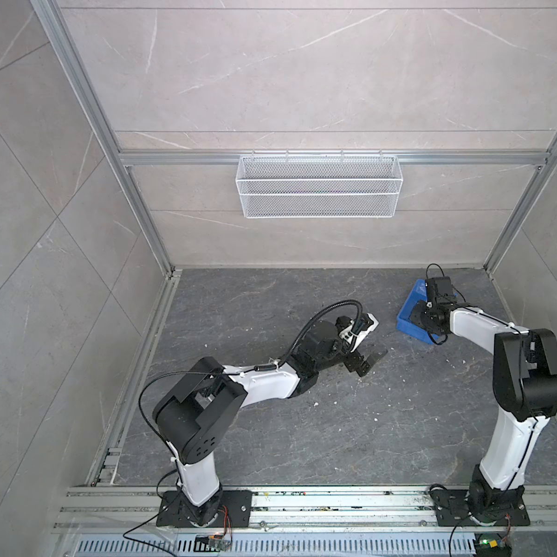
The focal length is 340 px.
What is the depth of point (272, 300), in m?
1.14
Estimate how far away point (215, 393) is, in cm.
52.8
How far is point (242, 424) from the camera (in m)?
0.88
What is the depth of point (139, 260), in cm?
101.3
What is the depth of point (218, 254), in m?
1.22
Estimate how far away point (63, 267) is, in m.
0.75
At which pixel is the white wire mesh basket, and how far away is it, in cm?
(277, 191), 90.0 cm
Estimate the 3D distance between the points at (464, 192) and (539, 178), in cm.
19.8
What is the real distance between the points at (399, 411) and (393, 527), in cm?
26.0
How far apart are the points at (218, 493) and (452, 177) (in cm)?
101.2
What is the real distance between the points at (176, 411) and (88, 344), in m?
0.49
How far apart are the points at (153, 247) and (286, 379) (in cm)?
80.2
